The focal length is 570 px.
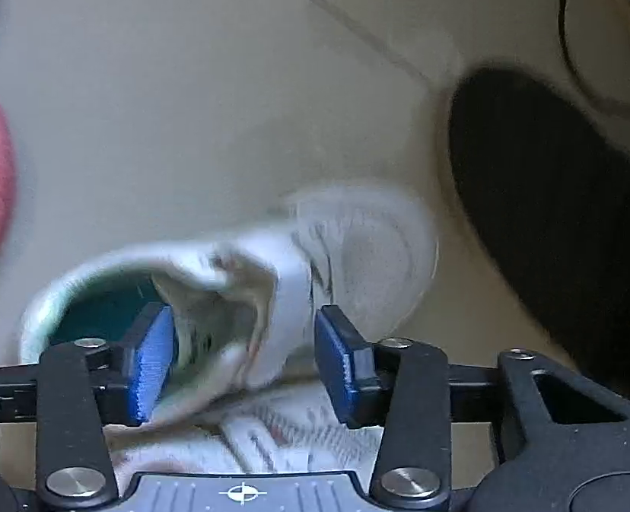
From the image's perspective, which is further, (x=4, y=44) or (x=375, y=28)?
(x=375, y=28)

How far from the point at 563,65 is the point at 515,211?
0.120 meters

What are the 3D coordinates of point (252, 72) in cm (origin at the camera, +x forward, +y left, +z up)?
(25.2, 2.8, 8.4)

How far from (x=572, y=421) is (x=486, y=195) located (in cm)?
20.1

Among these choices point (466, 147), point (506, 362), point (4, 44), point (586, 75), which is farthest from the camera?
point (586, 75)

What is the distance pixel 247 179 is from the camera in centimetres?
24.9

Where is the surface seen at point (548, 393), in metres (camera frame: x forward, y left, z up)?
(0.091, -0.040, -0.024)

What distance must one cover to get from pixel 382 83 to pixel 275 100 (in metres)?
0.057

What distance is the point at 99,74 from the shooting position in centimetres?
23.0

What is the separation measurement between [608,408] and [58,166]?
220 mm

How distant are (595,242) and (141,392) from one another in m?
0.252

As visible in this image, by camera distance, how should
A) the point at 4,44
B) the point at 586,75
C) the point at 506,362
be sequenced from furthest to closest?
the point at 586,75 → the point at 4,44 → the point at 506,362

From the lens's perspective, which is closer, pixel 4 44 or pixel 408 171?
pixel 4 44

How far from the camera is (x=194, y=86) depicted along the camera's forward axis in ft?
0.799

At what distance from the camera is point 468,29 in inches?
11.60

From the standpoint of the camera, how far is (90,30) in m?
0.229

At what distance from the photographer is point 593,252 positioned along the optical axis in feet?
0.904

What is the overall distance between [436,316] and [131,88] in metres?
0.178

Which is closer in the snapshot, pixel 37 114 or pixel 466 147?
pixel 37 114

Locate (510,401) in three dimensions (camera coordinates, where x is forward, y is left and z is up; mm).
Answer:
(87, -32, -24)

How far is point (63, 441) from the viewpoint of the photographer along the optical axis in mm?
69

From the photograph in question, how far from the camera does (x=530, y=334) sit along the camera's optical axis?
0.964ft

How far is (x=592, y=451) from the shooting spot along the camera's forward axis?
68 mm
